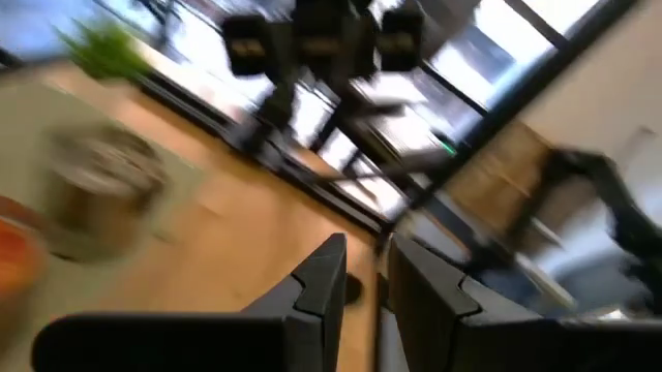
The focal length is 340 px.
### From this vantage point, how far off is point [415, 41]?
30.3 cm

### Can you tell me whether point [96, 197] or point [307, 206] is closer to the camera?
point [96, 197]

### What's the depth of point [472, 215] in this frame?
365.8 cm

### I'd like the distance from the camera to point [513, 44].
315.8 cm

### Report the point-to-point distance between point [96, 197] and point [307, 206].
50.8 cm

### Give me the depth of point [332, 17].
30.8 cm

